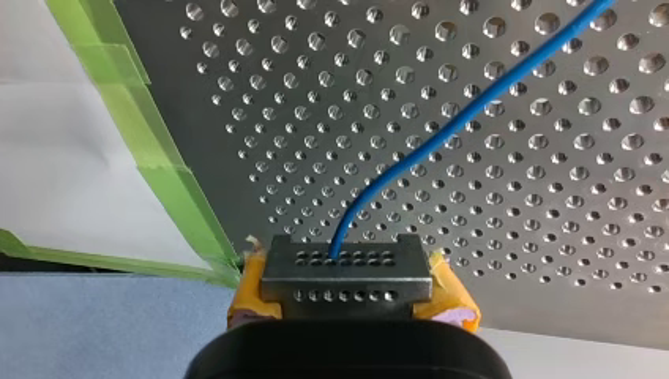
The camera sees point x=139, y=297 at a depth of 0.506 meters.
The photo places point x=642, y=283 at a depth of 0.286 meters.
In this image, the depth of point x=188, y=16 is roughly 0.239 meters.
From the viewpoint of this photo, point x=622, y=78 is 0.201 meters away.
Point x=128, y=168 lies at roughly 0.347 meters from the camera.
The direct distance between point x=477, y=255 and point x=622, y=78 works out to 0.144 meters.
